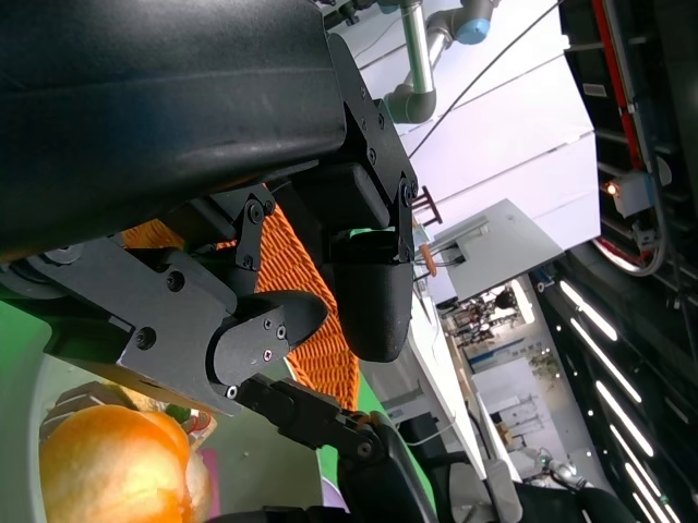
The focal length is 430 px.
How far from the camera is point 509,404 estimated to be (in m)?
5.374

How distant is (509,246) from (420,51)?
710 millimetres

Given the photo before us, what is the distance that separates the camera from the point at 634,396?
17.320 ft

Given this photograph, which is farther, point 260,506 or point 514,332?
point 514,332

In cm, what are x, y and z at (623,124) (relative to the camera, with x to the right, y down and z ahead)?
(242.2, -124.9, 383.6)

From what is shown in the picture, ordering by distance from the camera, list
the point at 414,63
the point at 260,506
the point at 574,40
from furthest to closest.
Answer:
1. the point at 574,40
2. the point at 414,63
3. the point at 260,506

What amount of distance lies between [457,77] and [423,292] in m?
0.942

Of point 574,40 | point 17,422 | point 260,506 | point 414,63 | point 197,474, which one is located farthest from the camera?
point 574,40

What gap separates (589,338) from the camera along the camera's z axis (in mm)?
5213

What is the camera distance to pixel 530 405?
5.355 m

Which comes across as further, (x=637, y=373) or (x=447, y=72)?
(x=637, y=373)

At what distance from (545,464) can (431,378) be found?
1414mm

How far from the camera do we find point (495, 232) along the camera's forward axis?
1586 mm

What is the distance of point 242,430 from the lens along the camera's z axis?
308mm

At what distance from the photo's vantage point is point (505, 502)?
168.9 cm

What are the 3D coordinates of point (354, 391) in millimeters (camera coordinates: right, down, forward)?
(-2, 136, 449)

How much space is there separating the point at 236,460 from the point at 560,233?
7.708 feet

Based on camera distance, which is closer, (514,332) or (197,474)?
(197,474)

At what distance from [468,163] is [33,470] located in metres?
2.055

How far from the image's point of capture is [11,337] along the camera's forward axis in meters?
0.238

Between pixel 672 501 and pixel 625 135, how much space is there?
4.733m

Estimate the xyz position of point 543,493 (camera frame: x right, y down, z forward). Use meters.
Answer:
(0.865, 1.070, 1.955)

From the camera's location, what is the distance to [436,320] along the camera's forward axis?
179.5cm
